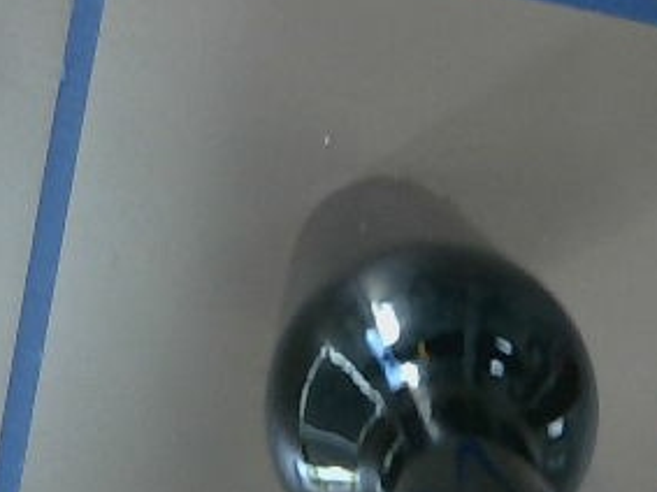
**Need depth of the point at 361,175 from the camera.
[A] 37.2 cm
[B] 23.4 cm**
A

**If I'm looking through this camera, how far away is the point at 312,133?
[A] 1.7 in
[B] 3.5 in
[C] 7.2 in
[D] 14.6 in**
D

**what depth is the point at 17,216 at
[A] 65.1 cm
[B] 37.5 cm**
B

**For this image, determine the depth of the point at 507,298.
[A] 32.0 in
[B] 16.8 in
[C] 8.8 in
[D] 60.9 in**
C

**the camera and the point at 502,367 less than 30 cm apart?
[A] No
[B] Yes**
B

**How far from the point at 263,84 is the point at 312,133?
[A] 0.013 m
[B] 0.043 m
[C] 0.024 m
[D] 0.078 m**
C

